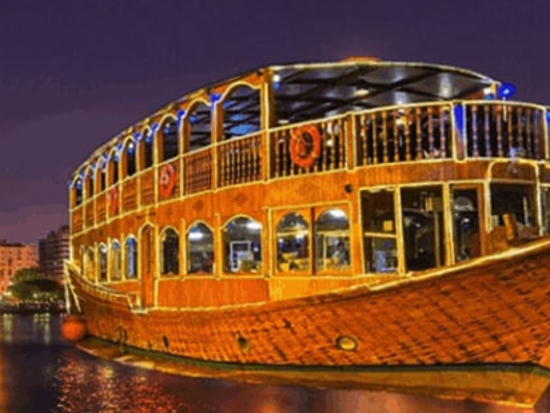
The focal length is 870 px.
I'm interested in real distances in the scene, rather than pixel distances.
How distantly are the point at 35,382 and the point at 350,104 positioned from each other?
8187 millimetres

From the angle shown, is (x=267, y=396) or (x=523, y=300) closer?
(x=523, y=300)

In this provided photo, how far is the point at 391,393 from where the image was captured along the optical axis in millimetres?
11459

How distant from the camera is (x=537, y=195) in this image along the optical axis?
38.4ft

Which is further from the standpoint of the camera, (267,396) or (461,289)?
(267,396)

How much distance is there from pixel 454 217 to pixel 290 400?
3593mm

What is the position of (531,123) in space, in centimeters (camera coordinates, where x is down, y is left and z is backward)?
(-112, -346, -1164)

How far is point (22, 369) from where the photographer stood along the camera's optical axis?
2038 cm

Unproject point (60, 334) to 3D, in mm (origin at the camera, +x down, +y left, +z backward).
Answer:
(5123, 8559, -35354)

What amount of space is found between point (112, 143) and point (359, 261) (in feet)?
32.9

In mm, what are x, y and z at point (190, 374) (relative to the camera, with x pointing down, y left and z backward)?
(2884, 1451, -15078)

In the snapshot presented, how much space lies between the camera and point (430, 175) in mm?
11494

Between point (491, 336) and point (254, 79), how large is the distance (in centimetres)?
563

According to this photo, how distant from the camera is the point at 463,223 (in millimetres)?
12636

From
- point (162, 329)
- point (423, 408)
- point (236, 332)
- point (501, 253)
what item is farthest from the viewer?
point (162, 329)

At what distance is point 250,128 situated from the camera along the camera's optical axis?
19244 millimetres

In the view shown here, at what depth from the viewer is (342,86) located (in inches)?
579

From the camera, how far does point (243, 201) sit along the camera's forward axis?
13.7m

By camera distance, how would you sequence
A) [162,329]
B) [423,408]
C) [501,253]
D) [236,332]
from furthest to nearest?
[162,329], [236,332], [423,408], [501,253]

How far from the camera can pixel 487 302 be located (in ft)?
33.1

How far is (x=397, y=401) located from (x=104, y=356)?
1071 cm

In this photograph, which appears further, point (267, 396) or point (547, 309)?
point (267, 396)

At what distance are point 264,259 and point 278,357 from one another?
1.53 metres
